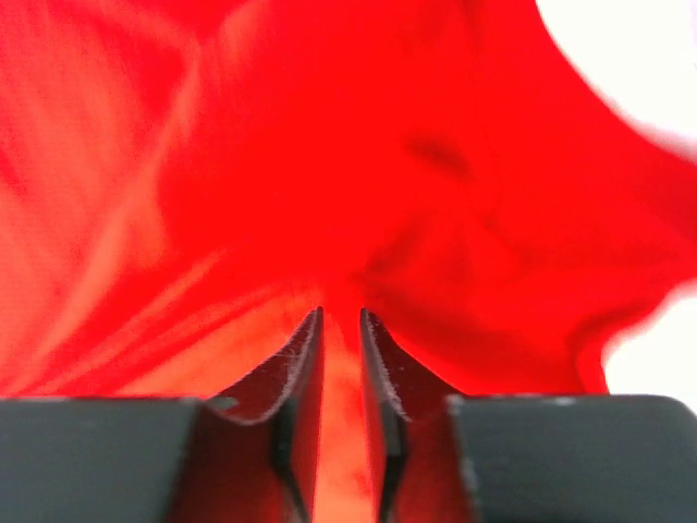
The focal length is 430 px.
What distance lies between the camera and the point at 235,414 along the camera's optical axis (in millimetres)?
67

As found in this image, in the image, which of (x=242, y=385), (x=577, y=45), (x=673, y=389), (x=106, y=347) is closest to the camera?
(x=242, y=385)

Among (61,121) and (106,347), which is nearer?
(61,121)

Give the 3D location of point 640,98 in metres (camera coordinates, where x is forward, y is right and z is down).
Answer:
(0.118, 0.083, -0.046)

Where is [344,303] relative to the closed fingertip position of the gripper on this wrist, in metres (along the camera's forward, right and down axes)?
(0.011, 0.001, -0.005)

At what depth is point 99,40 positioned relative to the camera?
13.9 cm

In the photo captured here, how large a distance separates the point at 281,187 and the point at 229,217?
0.075 feet

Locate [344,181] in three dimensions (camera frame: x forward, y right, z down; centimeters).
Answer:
(14.5, -0.1, -2.7)

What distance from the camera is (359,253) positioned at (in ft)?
0.498

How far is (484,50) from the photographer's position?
0.396 feet

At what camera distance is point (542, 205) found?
0.434ft

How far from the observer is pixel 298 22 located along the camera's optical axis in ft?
0.404

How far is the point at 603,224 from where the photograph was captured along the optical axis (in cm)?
13.0

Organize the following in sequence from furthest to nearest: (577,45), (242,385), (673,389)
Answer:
1. (673,389)
2. (577,45)
3. (242,385)

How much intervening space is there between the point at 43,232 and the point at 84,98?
6.3 centimetres

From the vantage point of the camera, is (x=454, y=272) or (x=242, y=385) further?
(x=454, y=272)

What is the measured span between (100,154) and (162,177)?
0.029 metres

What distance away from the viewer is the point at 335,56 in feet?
0.415

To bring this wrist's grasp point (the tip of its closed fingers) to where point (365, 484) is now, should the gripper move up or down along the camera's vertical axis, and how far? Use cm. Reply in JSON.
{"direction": "down", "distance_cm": 7.9}

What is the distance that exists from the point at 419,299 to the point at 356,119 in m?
0.066

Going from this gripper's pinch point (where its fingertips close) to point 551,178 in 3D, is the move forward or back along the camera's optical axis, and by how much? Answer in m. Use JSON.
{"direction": "back", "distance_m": 0.020}

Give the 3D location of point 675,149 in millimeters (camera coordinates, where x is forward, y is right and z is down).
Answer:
(121, 94, -32)

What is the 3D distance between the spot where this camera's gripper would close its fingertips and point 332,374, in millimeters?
33

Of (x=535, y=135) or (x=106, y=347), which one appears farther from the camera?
(x=106, y=347)

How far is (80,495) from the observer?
1.17 inches

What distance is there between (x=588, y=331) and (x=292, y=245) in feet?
0.352
